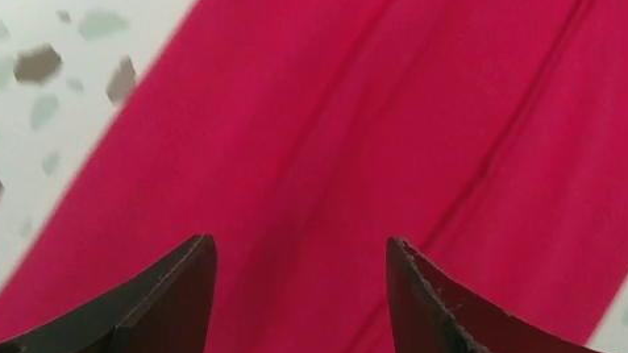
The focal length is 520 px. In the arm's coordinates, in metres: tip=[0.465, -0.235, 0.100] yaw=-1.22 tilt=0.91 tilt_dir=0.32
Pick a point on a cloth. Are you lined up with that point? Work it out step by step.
Cloth: pixel (471, 44)
Spot straight below the gripper: (297, 228)
Error right in the picture: about 0.081 m
Error up in the picture: about 0.087 m
Picture right, in the arm's axes = (cos(yaw), sin(yaw)) = (cos(-1.22), sin(-1.22)) = (0.344, -0.939)
Picture up, in the arm's axes = (-sin(yaw), cos(yaw)) = (0.939, 0.344)
Move = error right * picture right + error up * picture up = 0.081 * (0.344, -0.939) + 0.087 * (0.939, 0.344) = (0.110, -0.046) m
Goal = tip + move = (0.465, -0.235) + (0.110, -0.046) = (0.575, -0.281) m
Distance to move = sqrt(0.110^2 + (-0.046)^2) = 0.119 m
Lined up (within 0.02 m)? 0.119 >= 0.02, so no
